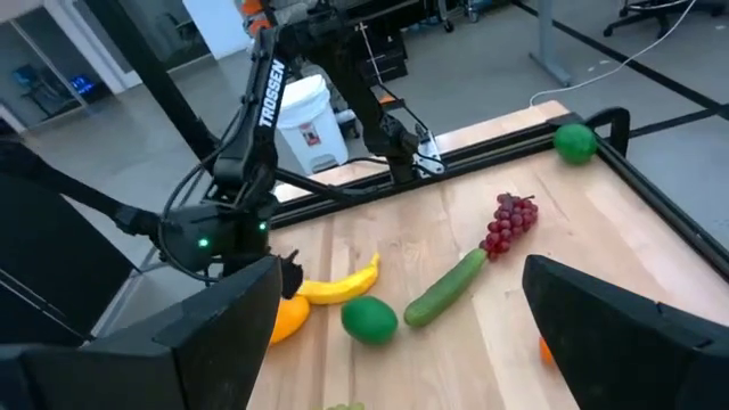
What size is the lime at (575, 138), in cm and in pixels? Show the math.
Actual span ≈ 7.3 cm
Opposite edges: (575, 124), (575, 164)
Span in pixels = 164 - 124 = 40 px
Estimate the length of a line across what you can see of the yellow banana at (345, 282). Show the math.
Actual span ≈ 12.7 cm
Opposite edges: (307, 298), (377, 270)
Span in pixels = √((377 - 307)² + (298 - 270)²) = 75 px
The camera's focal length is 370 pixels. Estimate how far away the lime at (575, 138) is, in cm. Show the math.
Distance from the camera = focal length × actual span / span in pixels = 370 × 7.3 / 40 = 67.5 cm
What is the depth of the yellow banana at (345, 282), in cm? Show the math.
Distance from the camera = focal length × actual span / span in pixels = 370 × 12.7 / 75 = 62.7 cm
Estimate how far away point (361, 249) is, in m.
0.711
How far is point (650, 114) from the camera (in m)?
1.977
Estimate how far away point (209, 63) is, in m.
5.731
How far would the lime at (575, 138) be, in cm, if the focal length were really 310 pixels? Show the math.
Distance from the camera = focal length × actual span / span in pixels = 310 × 7.3 / 40 = 56.6 cm
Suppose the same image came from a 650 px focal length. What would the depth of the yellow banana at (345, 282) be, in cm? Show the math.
Distance from the camera = focal length × actual span / span in pixels = 650 × 12.7 / 75 = 110.1 cm
